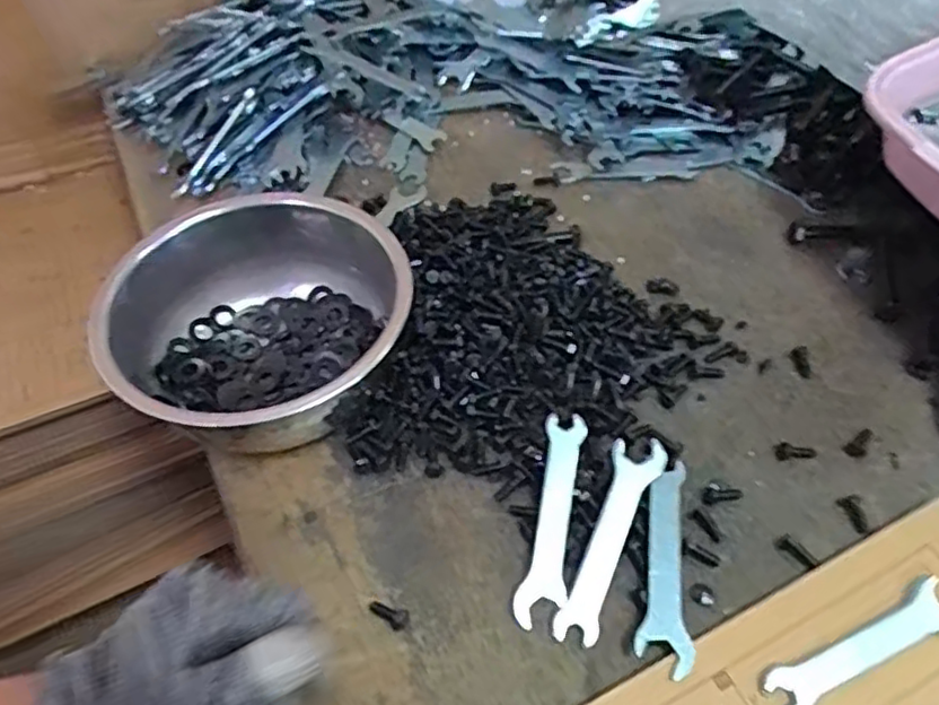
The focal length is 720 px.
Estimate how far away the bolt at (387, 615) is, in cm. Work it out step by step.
Edge pixels: (368, 609), (409, 621)
Physical size across the view ≈ 2.1 cm
Size in pixels = √((409 − 368)² + (621 − 609)²) = 43 px
Distance = focal length × physical size / size in pixels = 720 × 2.1 / 43 = 35.2 cm
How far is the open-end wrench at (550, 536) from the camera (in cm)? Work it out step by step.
Edge pixels: (573, 415), (532, 627)
Physical size across the view ≈ 11.3 cm
Size in pixels = √((573 − 532)² + (627 − 415)²) = 216 px
Distance = focal length × physical size / size in pixels = 720 × 11.3 / 216 = 37.7 cm
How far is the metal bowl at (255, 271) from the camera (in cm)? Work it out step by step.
Edge pixels: (87, 323), (406, 323)
Physical size across the view ≈ 18.7 cm
Size in pixels = 406 − 87 = 319 px
Distance = focal length × physical size / size in pixels = 720 × 18.7 / 319 = 42.2 cm
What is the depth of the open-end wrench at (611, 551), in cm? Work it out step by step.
Edge pixels: (654, 439), (583, 645)
Physical size across the view ≈ 11.3 cm
Size in pixels = √((654 − 583)² + (645 − 439)²) = 218 px
Distance = focal length × physical size / size in pixels = 720 × 11.3 / 218 = 37.3 cm
